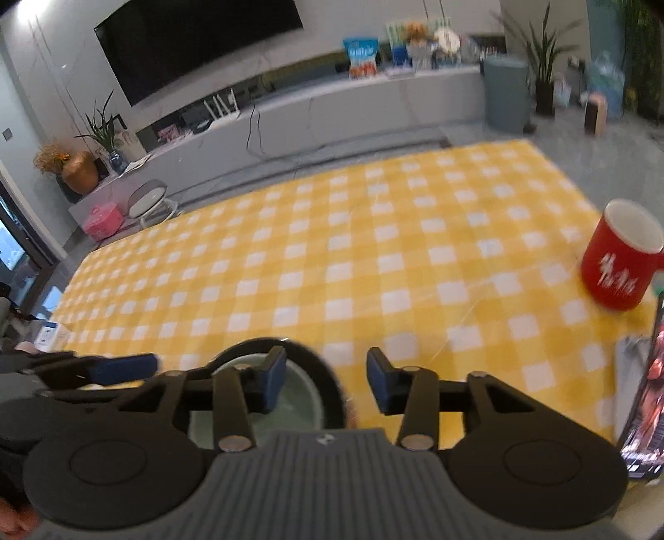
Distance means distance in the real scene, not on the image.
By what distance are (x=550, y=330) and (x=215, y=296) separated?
0.400 meters

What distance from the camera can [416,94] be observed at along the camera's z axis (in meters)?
1.325

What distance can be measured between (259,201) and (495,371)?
46.3cm

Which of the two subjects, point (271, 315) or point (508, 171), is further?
point (508, 171)

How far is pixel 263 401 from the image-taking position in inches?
3.61

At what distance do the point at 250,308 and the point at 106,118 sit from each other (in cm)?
220.1

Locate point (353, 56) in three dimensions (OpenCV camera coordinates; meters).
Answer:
(0.139, -1.198, 1.354)

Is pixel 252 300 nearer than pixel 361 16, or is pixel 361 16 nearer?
pixel 252 300

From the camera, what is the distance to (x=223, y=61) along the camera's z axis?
1384mm

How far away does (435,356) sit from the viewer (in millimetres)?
267

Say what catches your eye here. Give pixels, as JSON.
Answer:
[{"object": "green bowl", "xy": [298, 398]}]

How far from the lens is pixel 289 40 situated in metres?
1.313

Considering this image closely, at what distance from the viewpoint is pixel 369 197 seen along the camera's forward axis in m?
0.454

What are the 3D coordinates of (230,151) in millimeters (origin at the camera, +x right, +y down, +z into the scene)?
(-547, -722, 1584)

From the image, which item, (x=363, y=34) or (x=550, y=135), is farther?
(x=363, y=34)

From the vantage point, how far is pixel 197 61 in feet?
4.278

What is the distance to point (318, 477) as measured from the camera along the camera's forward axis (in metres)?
0.047

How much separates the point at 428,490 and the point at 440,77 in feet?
5.516
